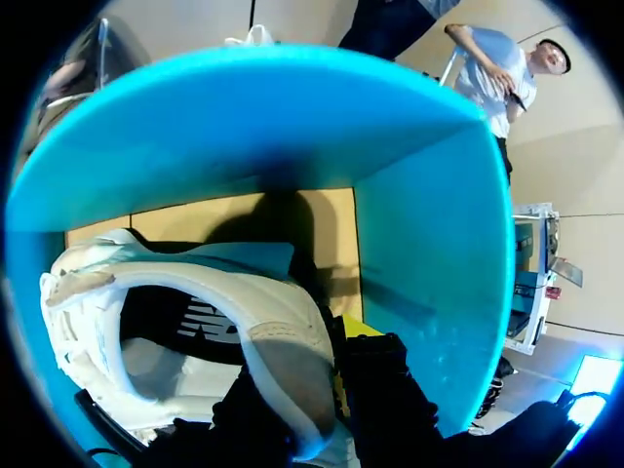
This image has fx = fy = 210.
In this image, the depth of the spot at x=303, y=127 is roughly 6.7 cm.
The z-distance from the camera to the spot at x=217, y=173 is 9.6 cm.
Measured from the camera, the spot at x=267, y=165 is 10.0 cm away.
In this image, the depth of the spot at x=410, y=265 is roughly 11.6 cm.
The depth of the spot at x=434, y=121 is 6.2 cm.
